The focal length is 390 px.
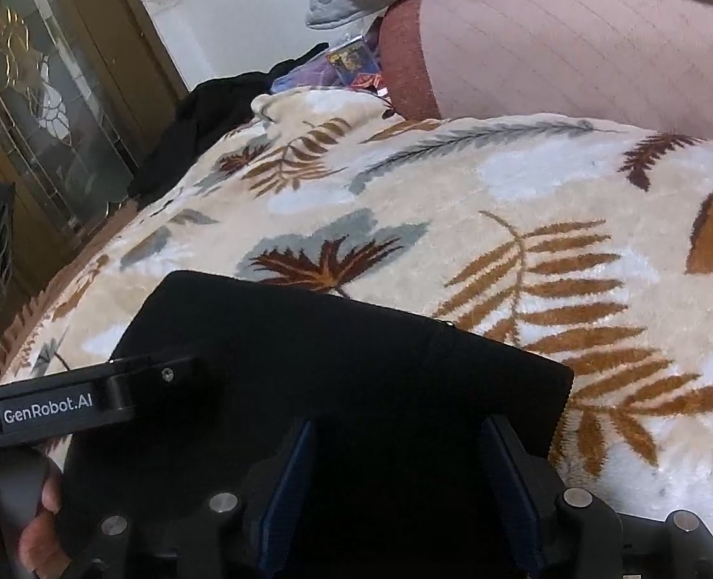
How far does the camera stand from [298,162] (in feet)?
1.47

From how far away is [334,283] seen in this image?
0.822 ft

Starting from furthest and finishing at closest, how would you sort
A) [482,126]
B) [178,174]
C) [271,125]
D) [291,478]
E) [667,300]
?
1. [178,174]
2. [271,125]
3. [482,126]
4. [667,300]
5. [291,478]

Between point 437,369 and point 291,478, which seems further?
point 437,369

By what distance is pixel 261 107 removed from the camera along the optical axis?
604 millimetres

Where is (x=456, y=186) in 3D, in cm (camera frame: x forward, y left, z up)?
(27.9, -7.4, 7.8)

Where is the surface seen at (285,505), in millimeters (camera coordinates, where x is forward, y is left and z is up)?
(79, 18, -49)

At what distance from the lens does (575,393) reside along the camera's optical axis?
13.5 cm

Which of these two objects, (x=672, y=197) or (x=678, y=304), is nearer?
(x=678, y=304)

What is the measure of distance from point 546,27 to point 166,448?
474mm

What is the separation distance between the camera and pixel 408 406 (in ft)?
0.40

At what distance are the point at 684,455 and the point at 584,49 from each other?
15.30 inches

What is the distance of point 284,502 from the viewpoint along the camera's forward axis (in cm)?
8.0

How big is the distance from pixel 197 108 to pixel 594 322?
2.528 ft

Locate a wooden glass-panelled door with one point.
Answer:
(6, 100)

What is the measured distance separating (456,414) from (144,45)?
52.74 inches

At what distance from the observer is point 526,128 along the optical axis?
12.68 inches

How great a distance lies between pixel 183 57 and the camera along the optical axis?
3.307ft
